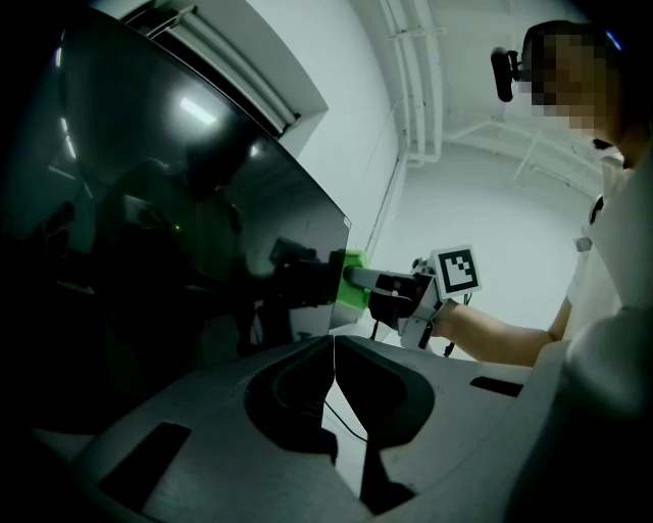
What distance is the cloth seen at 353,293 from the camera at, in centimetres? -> Maybe 23.9 centimetres.
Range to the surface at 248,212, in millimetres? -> It's roughly 106 millimetres from the lens.
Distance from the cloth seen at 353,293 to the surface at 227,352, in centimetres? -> Close to 18.6 centimetres.
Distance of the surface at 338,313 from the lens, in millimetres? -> Approximately 1005 millimetres.
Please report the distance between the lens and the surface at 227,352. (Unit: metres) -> 0.098 metres.
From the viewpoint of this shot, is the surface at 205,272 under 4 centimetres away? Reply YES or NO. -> NO
